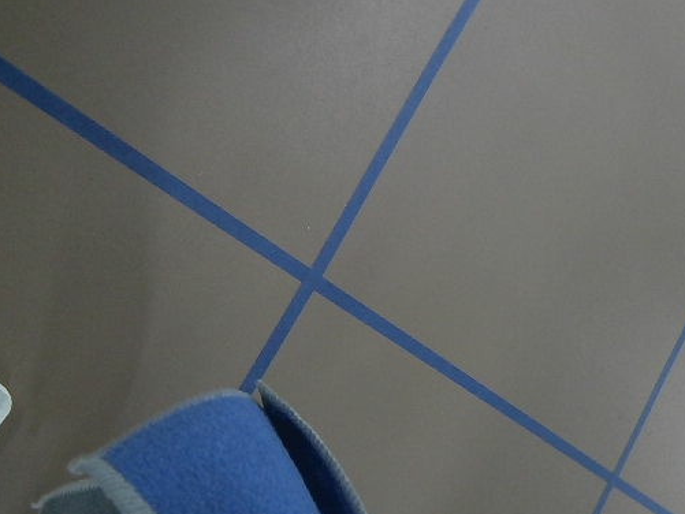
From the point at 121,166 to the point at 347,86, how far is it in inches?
5.72

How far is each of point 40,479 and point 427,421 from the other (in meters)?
0.26

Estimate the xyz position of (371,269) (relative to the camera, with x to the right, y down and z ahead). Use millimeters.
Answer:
(19, 9, 422)

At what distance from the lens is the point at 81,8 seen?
1.022 feet

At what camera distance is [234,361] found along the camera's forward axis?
15.00 inches

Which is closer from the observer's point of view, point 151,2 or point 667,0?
point 151,2

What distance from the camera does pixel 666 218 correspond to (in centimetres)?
58.2

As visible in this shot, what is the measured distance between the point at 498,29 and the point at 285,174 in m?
0.19

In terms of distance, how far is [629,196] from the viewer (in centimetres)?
55.0

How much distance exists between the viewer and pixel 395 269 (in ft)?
1.42

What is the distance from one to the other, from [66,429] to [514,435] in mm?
346

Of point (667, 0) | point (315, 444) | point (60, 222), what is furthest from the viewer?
point (667, 0)

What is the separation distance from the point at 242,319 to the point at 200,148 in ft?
0.34

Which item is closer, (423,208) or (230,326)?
(230,326)

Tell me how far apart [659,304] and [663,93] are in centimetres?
19.3

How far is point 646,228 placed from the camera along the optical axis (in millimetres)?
569

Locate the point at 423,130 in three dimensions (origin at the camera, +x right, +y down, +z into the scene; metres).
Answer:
(0.054, -0.085, 0.427)

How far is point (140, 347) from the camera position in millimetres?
351

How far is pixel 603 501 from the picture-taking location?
0.60m

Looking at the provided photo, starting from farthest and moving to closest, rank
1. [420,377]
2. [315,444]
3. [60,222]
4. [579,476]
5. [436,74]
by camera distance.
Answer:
[579,476] → [420,377] → [436,74] → [60,222] → [315,444]

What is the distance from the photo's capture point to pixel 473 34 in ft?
1.43

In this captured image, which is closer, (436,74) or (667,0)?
(436,74)

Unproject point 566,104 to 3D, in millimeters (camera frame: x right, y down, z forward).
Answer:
(174, -118, 494)
